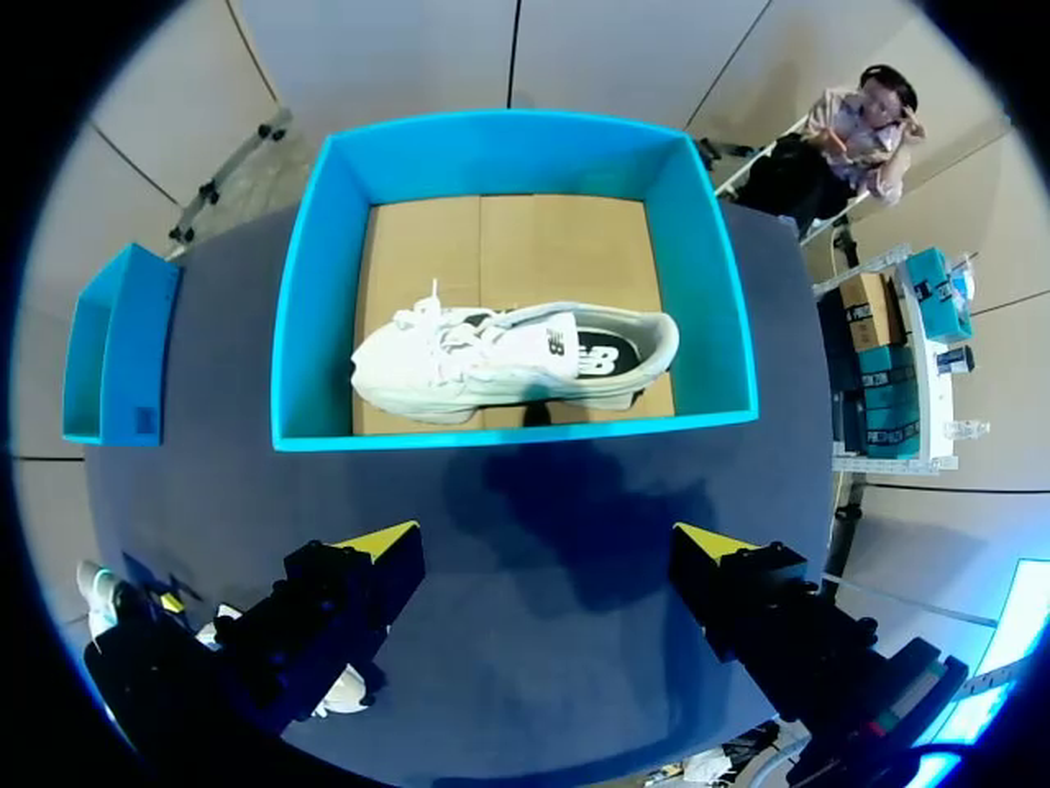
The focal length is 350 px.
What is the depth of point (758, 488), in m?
0.387
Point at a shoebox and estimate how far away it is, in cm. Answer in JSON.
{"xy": [461, 160], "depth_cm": 29.6}
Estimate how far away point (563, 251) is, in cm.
37.3
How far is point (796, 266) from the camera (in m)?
0.431
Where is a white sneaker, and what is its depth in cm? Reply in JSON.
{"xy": [435, 365], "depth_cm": 26.0}
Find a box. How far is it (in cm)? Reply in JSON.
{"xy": [504, 151], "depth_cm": 29.2}
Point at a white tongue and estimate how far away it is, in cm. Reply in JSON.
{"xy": [545, 345], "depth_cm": 25.6}
